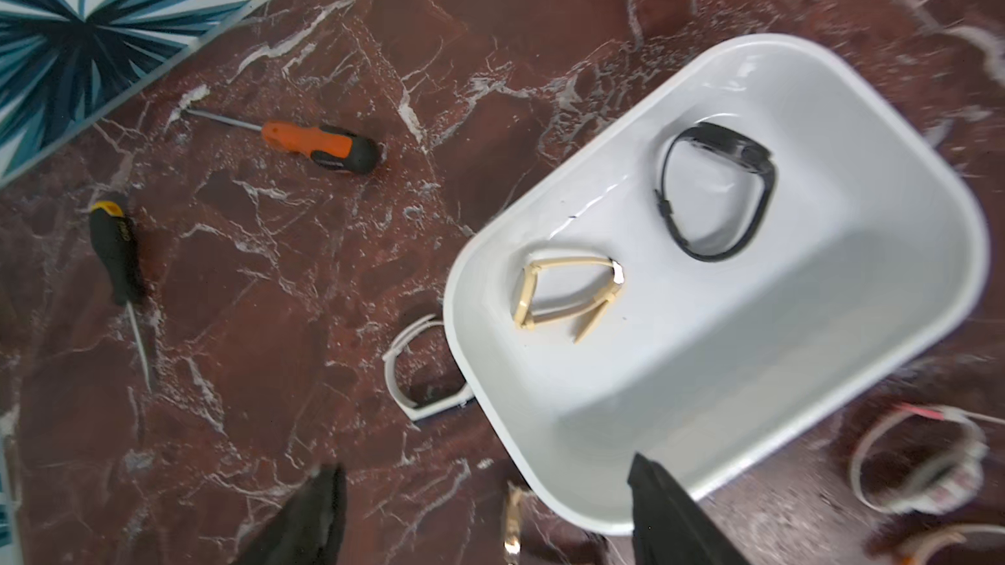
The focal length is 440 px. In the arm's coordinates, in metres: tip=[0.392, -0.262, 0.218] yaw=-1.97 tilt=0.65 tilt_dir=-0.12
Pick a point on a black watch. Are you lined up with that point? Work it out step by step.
Black watch: at (733, 146)
Where the gripper would land if it went straight down: (547, 362)
Error right in the image ~ 0.109 m
Error up in the image ~ 0.117 m
Image right, in the arm's axes = (cos(yaw), sin(yaw)) = (cos(-1.97), sin(-1.97)) = (-0.389, -0.921)
Image up, in the arm's axes = (-sin(yaw), cos(yaw)) = (0.921, -0.389)
Move = error right * image right + error up * image up = 0.109 * (-0.389, -0.921) + 0.117 * (0.921, -0.389) = (0.065, -0.146) m
Goal = tip + move = (0.392, -0.262) + (0.065, -0.146) = (0.457, -0.408) m
Distance to move = sqrt(0.065**2 + (-0.146)**2) = 0.160 m
Lined up (within 0.02 m)? 0.160 >= 0.02, so no
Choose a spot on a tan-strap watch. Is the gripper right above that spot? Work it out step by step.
Tan-strap watch: at (528, 294)
Where the gripper would land if it went straight down: (547, 362)
Error right in the image ~ -0.010 m
Error up in the image ~ 0.041 m
Image right, in the arm's axes = (cos(yaw), sin(yaw)) = (cos(-1.97), sin(-1.97)) = (-0.389, -0.921)
Image up, in the arm's axes = (-sin(yaw), cos(yaw)) = (0.921, -0.389)
Move = error right * image right + error up * image up = -0.010 * (-0.389, -0.921) + 0.041 * (0.921, -0.389) = (0.042, -0.007) m
Goal = tip + move = (0.392, -0.262) + (0.042, -0.007) = (0.434, -0.269) m
Distance to move = sqrt(0.042**2 + (-0.007)**2) = 0.043 m
Lined up (within 0.02 m)? 0.043 >= 0.02, so no
